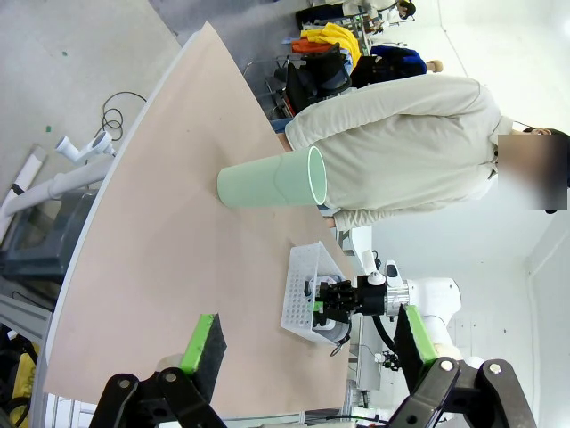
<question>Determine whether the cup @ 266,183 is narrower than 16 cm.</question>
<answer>Yes.</answer>
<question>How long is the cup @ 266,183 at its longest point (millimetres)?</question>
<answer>About 173 mm, I think.</answer>
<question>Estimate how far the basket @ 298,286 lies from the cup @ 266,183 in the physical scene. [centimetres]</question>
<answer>Estimated: 32.0 cm.</answer>
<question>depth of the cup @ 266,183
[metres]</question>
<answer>0.461 m or so.</answer>
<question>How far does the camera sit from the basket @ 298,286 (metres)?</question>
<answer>Depth: 0.709 m.</answer>
